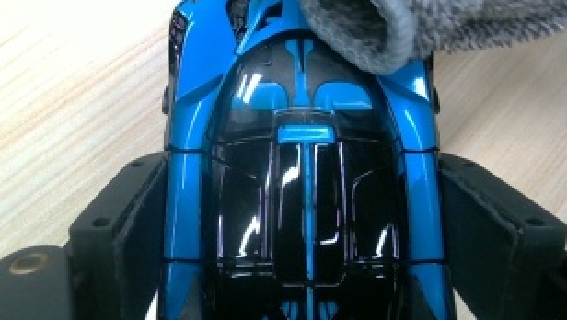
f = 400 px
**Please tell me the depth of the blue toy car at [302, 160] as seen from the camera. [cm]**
Maybe 7.6 centimetres.

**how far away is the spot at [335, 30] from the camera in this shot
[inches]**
Somewhere near 3.6 inches.

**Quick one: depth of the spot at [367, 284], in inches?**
Maybe 2.9 inches.

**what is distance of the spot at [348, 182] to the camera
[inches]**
About 3.1 inches.

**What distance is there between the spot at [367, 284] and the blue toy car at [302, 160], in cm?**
Around 2.5 centimetres.

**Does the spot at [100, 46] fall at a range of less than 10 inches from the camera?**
yes

